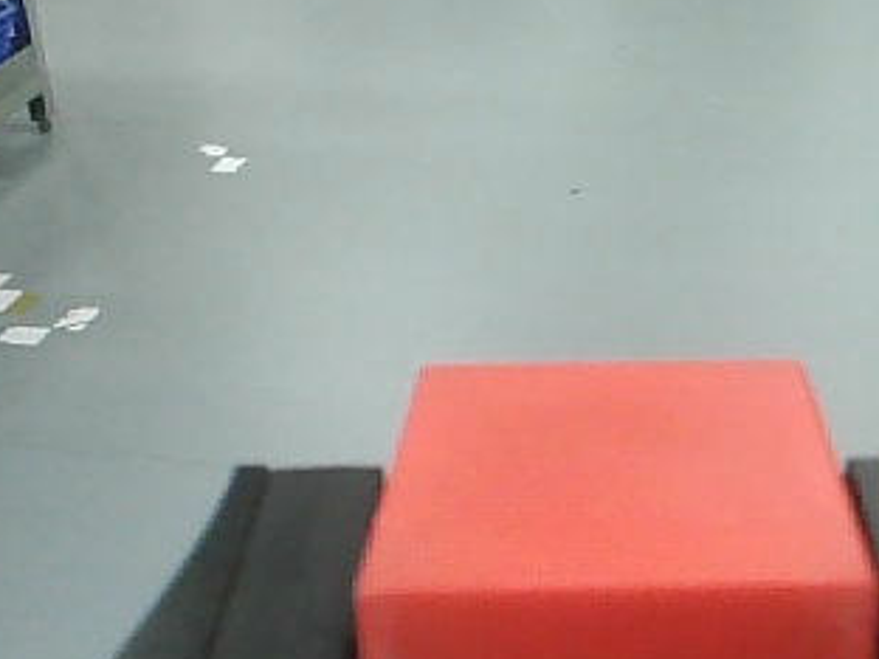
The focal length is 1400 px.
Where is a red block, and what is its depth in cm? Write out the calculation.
Location: (621, 598)
Edge pixels: (359, 632), (877, 632)
Apparent size = 877 - 359 = 518 px
Actual size ≈ 3.4 cm
Depth = focal length * actual size / apparent size = 1400 * 3.4 / 518 = 9.2 cm
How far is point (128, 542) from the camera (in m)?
1.653
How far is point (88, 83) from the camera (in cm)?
299.6
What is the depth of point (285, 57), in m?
3.116
